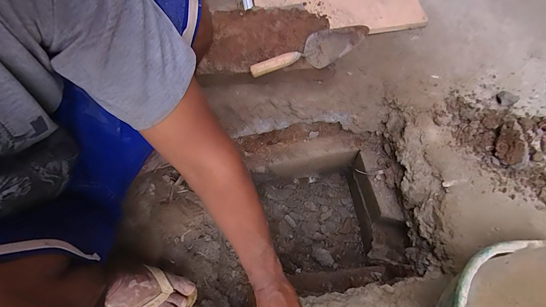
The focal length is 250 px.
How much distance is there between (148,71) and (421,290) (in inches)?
25.84

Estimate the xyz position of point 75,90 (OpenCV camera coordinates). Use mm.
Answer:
(-243, -78, 309)

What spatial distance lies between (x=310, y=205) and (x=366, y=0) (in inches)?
30.27

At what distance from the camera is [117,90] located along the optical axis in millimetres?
229

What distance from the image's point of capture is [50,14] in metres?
0.178

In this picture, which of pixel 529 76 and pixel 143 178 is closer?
pixel 143 178

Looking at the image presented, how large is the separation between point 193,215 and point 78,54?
49.0cm

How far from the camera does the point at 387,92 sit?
740 millimetres

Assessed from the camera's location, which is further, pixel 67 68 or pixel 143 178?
pixel 143 178

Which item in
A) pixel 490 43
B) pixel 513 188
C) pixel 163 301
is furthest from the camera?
pixel 490 43

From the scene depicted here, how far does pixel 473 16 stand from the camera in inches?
32.28

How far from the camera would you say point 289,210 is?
3.375 feet

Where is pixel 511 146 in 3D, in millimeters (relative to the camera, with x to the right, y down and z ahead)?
(576, -16, 608)

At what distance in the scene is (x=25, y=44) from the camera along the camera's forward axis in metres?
0.185

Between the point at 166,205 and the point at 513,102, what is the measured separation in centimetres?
96.3

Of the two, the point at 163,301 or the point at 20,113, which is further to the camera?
the point at 163,301

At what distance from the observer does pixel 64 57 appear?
21.0cm

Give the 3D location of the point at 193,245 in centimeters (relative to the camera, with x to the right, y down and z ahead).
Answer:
(-20.0, 23.1, 63.3)

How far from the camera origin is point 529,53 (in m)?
0.763

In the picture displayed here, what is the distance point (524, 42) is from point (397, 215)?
2.207 ft

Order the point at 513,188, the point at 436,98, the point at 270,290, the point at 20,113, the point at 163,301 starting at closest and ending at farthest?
1. the point at 20,113
2. the point at 270,290
3. the point at 163,301
4. the point at 513,188
5. the point at 436,98

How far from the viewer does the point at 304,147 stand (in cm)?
84.4

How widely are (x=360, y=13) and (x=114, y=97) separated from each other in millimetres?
813
